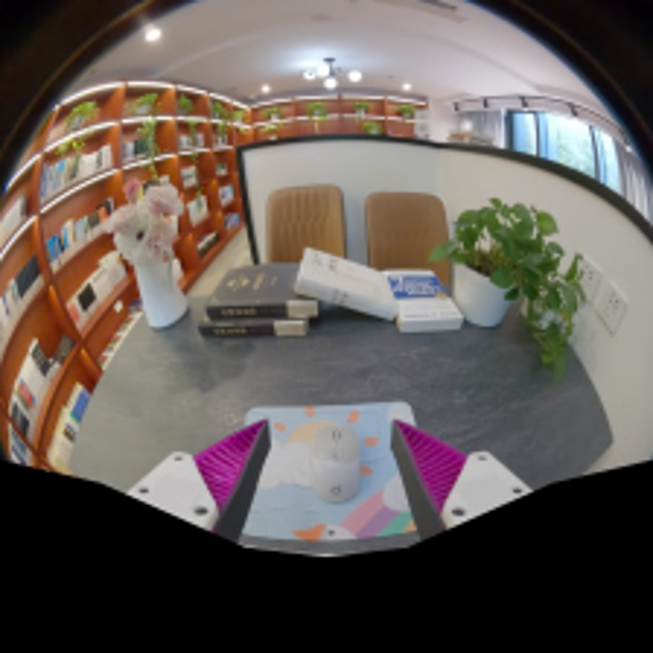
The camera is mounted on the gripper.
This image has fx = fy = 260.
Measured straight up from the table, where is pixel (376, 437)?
0 millimetres

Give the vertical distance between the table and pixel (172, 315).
23 millimetres

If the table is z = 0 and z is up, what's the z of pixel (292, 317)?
33 millimetres

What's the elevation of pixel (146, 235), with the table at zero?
244 millimetres

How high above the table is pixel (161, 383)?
0 millimetres

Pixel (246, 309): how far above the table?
53 millimetres

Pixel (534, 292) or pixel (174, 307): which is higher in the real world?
pixel (534, 292)

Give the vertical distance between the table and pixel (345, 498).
16 millimetres

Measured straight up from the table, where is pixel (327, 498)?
16 millimetres

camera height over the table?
334 millimetres

